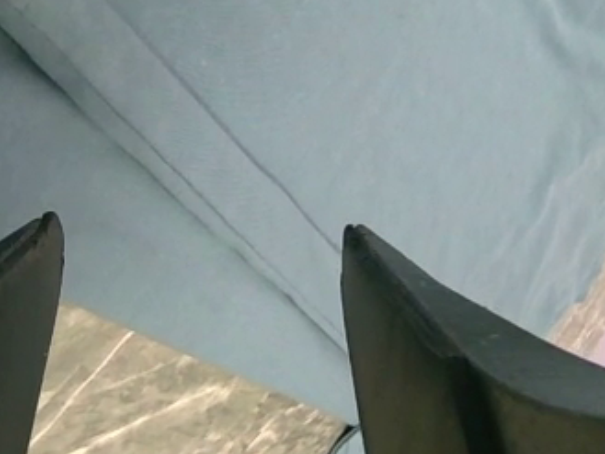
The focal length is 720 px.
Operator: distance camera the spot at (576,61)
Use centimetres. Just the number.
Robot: 48.4
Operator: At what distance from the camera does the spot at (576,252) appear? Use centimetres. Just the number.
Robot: 67.2
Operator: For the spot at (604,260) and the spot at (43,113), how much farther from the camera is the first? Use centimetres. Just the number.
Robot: 52.9
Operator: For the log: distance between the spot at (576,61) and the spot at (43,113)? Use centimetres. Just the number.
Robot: 38.0
